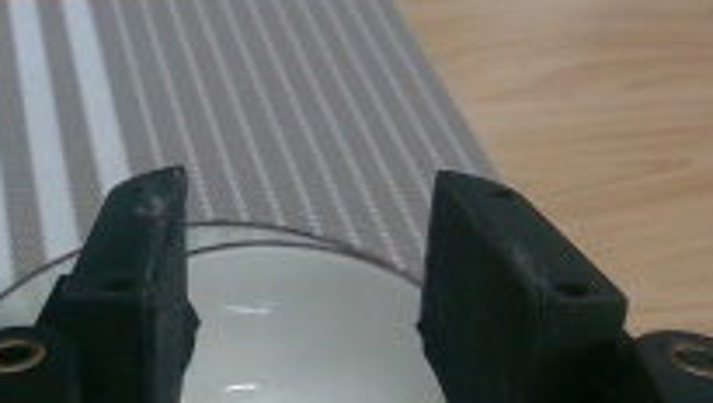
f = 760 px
(1) Point (631, 22) — depth, in cm?
Solution: roughly 44.1cm
(2) i need the depth for point (575, 53)
Report lengths in cm.
Solution: roughly 40.5cm
(3) How much distance separates the camera from point (22, 137), in cm?
Solution: roughly 26.6cm
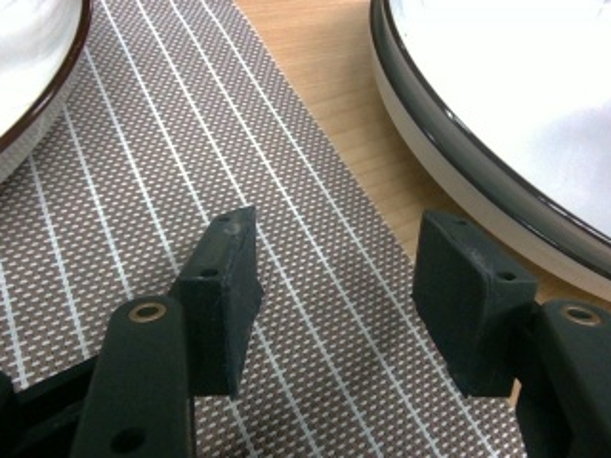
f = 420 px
(4) The placemat located at (134, 151) — depth, in cm?
Solution: roughly 12.5cm
(5) i need the depth for point (312, 373)
Report lengths in cm.
Solution: roughly 10.2cm
(6) How much distance separates the camera from point (476, 140), in cm?
Solution: roughly 9.7cm
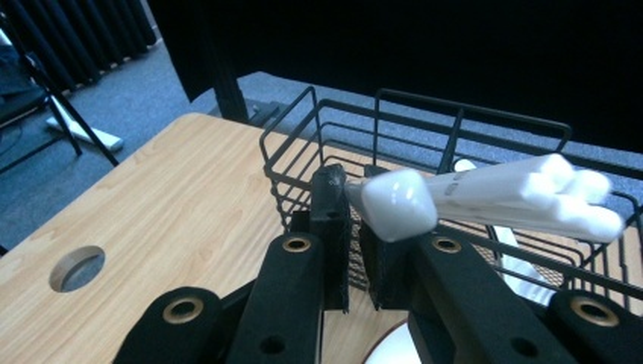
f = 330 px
(7) Point (490, 37) — depth, in cm?
Solution: roughly 79.5cm
(8) i need the depth for the white spoon located at (486, 199)
Report lengths in cm.
Solution: roughly 9.0cm
(9) How much distance separates the camera from point (469, 58), in cm?
Solution: roughly 85.4cm
